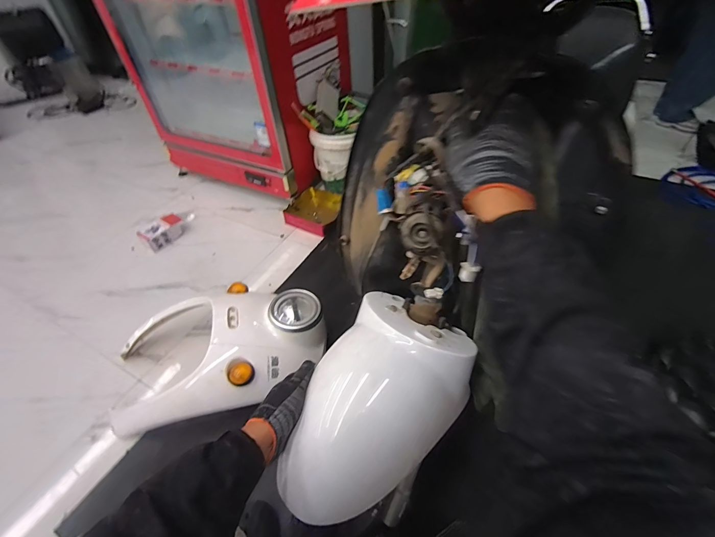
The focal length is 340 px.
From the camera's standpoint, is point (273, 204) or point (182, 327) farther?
point (273, 204)

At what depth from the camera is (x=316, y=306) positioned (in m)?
1.07

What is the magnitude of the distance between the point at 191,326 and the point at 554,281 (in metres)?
1.25

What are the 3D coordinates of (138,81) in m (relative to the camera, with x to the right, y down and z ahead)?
(-1.083, -0.924, 1.679)

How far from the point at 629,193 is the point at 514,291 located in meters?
1.90

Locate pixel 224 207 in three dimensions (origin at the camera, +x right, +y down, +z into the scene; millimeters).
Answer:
(-679, -312, 1737)

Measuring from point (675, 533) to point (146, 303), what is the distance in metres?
1.55

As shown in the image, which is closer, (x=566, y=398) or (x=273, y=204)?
(x=566, y=398)

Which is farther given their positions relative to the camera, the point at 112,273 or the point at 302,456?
the point at 112,273

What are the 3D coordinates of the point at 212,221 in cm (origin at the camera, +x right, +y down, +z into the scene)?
(-73.5, -23.7, 172.6)

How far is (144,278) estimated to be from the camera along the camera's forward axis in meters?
1.42

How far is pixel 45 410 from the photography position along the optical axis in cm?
107.0

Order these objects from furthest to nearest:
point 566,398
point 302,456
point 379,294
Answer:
1. point 379,294
2. point 302,456
3. point 566,398

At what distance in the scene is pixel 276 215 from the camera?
1.63 meters

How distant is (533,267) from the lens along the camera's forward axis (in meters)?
0.30

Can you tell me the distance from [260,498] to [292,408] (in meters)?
0.52

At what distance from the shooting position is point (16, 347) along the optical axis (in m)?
1.25

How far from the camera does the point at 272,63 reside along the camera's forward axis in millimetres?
1300

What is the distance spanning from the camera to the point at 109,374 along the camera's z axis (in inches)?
47.48

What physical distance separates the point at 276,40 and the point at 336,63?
0.36m

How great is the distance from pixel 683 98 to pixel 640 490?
2649mm

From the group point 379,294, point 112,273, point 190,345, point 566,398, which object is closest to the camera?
point 566,398

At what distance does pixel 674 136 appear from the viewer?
5.536 feet
